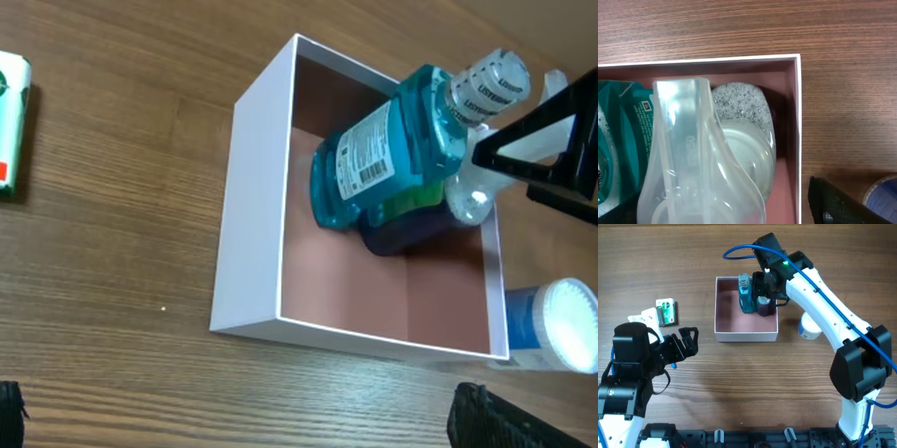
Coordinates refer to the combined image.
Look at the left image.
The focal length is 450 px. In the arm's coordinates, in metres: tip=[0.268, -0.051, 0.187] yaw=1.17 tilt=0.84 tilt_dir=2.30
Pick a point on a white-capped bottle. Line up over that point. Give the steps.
White-capped bottle: at (560, 327)
Where the gripper would land: (94, 386)
Offset right in the image ≈ 0.356 m
Offset up in the image ≈ 0.047 m
Image right, in the arm's axes = (cos(yaw), sin(yaw)) = (cos(1.17), sin(1.17)) = (0.390, 0.921)
Image up, in the arm's axes = (-sin(yaw), cos(yaw)) = (-0.921, 0.390)
Move = offset right · image right + offset up · image up = 0.356 · (0.390, 0.921) + 0.047 · (-0.921, 0.390) = (0.096, 0.346) m
New position = tip + move = (0.268, -0.051) + (0.096, 0.346) = (0.364, 0.295) m
Distance to move = √(0.096² + 0.346²) = 0.359 m
Already lined up (within 0.02 m)? 0.359 ≥ 0.02, so no
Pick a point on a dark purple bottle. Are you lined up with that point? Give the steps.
Dark purple bottle: at (424, 229)
Where the gripper would land: (94, 386)
Offset right in the image ≈ 0.225 m
Offset up in the image ≈ 0.116 m
Image right, in the arm's axes = (cos(yaw), sin(yaw)) = (cos(1.17), sin(1.17)) = (0.390, 0.921)
Image up, in the arm's axes = (-sin(yaw), cos(yaw)) = (-0.921, 0.390)
Move = offset right · image right + offset up · image up = 0.225 · (0.390, 0.921) + 0.116 · (-0.921, 0.390) = (-0.019, 0.252) m
New position = tip + move = (0.268, -0.051) + (-0.019, 0.252) = (0.249, 0.201) m
Distance to move = √((-0.019)² + 0.252²) = 0.253 m
Lined up (within 0.02 m)? 0.253 ≥ 0.02, so no
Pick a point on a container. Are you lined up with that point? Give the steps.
Container: at (252, 218)
Where the gripper would land: (94, 386)
Offset right in the image ≈ 0.080 m
Offset up in the image ≈ 0.103 m
Image right, in the arm's axes = (cos(yaw), sin(yaw)) = (cos(1.17), sin(1.17)) = (0.390, 0.921)
Image up, in the arm's axes = (-sin(yaw), cos(yaw)) = (-0.921, 0.390)
Move = offset right · image right + offset up · image up = 0.080 · (0.390, 0.921) + 0.103 · (-0.921, 0.390) = (-0.064, 0.114) m
New position = tip + move = (0.268, -0.051) + (-0.064, 0.114) = (0.204, 0.063) m
Distance to move = √((-0.064)² + 0.114²) = 0.131 m
Lined up (within 0.02 m)? 0.131 ≥ 0.02, so no
